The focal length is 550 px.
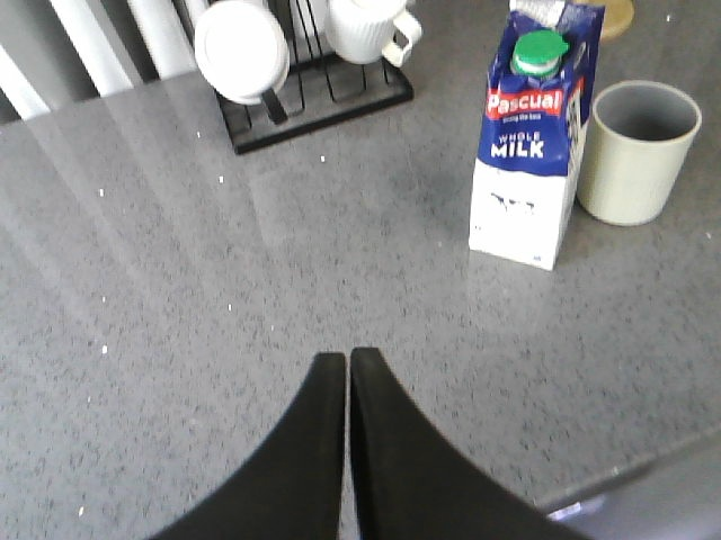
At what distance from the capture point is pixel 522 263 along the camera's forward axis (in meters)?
0.497

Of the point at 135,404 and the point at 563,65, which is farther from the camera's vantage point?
the point at 135,404

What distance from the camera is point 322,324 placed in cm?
48.3

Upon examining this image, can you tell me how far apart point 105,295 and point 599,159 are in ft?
1.541

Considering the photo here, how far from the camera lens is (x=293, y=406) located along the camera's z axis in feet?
0.291

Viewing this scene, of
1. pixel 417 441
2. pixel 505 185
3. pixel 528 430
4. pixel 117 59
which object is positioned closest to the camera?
pixel 417 441

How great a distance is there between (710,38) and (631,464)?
53.5cm

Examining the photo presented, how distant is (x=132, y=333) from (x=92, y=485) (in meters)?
0.132

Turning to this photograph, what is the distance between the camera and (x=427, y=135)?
632 millimetres

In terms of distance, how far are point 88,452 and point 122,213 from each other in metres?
0.268

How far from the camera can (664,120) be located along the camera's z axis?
0.490 meters

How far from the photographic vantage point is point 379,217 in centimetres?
55.9

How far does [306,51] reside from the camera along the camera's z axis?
760 mm

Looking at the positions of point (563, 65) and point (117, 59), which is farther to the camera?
point (117, 59)

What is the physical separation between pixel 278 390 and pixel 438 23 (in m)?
0.569

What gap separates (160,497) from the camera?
0.405 m

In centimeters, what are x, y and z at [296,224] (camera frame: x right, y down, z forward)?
(-6.6, -2.1, 56.7)

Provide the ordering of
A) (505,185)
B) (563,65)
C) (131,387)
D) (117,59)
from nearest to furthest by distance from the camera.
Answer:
(563,65) < (505,185) < (131,387) < (117,59)

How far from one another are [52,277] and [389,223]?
1.124ft

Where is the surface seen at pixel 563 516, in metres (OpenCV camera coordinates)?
(0.136, 0.182, 0.373)

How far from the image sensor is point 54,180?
660 millimetres

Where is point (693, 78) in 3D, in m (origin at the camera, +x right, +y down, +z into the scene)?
(0.368, -0.185, 0.617)

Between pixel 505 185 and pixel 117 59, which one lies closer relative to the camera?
pixel 505 185
